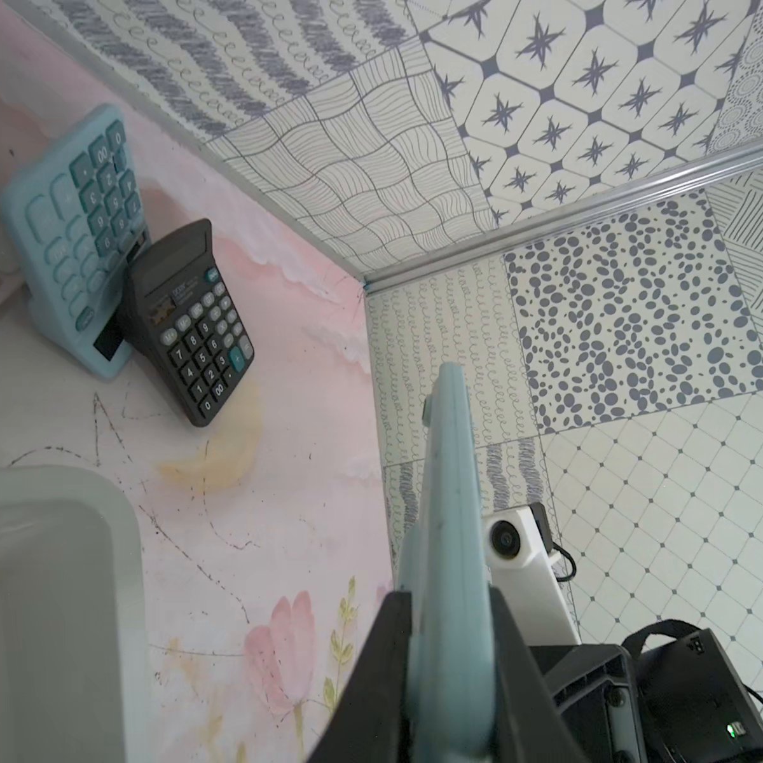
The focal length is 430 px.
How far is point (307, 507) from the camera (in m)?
0.517
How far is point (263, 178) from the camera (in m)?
0.568
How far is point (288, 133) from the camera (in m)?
0.508
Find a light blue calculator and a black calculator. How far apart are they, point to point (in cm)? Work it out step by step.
Light blue calculator: pixel (70, 202), depth ≈ 25.6 cm
Black calculator: pixel (180, 322), depth ≈ 35.9 cm
Offset in the image plane ≈ 5.6 cm
Depth offset = 35.9 − 25.6 = 10.3 cm
Straight-line distance = √(offset in the image plane² + depth offset²) = √(5.6² + 10.3²) = 11.7 cm
